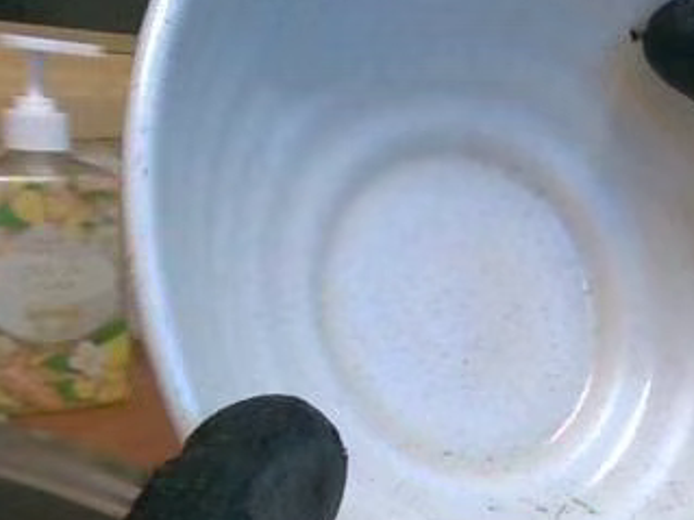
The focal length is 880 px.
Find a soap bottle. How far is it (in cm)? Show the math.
Pixel: (38, 290)
Opposite edges: (26, 36), (54, 407)
Span in the image = √((54 - 26)² + (407 - 36)²) = 372 px
Real span ≈ 17.9 cm
Depth = focal length × real span / span in the image = 880 × 17.9 / 372 = 42.3 cm
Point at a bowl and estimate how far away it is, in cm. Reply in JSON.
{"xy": [481, 290], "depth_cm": 20.2}
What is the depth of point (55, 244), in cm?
42.4
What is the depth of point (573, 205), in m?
0.212
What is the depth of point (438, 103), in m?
0.190
